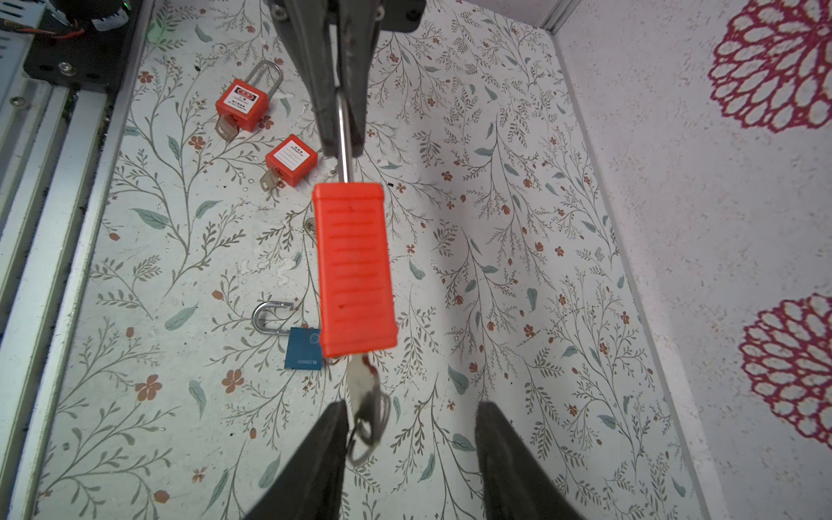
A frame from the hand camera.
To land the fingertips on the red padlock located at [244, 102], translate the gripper 19cm left, 8cm up and 32cm forward.
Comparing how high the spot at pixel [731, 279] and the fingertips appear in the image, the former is higher.
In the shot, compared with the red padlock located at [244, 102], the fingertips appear lower.
